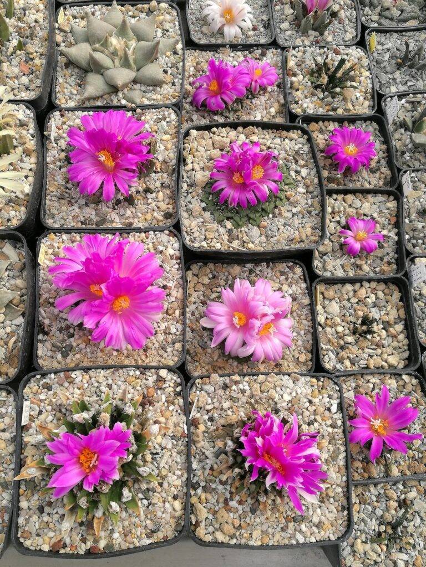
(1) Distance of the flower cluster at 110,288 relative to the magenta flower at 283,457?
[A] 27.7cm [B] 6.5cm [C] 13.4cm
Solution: [C] 13.4cm
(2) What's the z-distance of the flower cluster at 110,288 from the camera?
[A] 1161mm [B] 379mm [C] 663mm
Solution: [B] 379mm
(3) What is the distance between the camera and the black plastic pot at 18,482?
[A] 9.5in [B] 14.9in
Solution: [B] 14.9in
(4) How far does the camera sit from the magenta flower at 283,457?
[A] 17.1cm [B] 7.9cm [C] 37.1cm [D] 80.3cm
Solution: [C] 37.1cm
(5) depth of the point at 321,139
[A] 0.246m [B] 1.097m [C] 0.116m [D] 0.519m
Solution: [D] 0.519m
